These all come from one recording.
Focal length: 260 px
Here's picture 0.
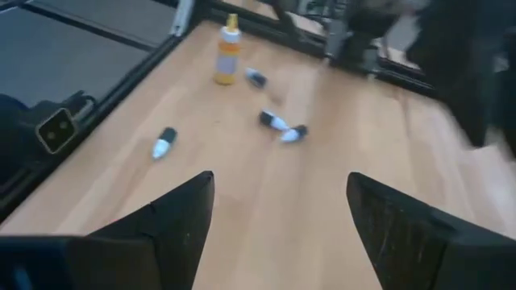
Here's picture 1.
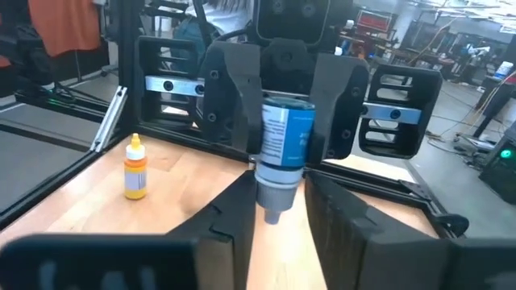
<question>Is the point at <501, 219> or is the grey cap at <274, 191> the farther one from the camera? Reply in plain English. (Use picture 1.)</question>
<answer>It would be the point at <501, 219>.</answer>
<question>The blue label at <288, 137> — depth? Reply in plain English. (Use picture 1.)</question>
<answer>The camera is 10.2 centimetres from the blue label at <288, 137>.</answer>
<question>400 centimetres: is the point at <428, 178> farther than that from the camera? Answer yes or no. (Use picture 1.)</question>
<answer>No.</answer>
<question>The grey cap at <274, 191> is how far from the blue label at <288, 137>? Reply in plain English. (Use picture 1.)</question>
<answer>Looks like 2.3 centimetres.</answer>
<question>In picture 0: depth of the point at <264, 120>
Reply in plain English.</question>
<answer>41.9 centimetres or so.</answer>
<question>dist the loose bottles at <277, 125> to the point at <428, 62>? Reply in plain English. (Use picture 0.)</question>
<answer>My estimate is 25.3 centimetres.</answer>
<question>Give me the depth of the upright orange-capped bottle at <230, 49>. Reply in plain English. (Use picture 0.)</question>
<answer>41.8 centimetres.</answer>
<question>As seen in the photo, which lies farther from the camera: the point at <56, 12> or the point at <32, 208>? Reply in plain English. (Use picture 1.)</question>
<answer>The point at <56, 12> is further.</answer>
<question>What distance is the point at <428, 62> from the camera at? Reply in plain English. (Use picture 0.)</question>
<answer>Close to 17.9 centimetres.</answer>
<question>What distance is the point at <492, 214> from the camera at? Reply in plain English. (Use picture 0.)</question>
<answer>Its depth is about 40.9 centimetres.</answer>
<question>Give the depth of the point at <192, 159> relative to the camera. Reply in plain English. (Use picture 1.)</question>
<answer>Roughly 58.6 centimetres from the viewpoint.</answer>
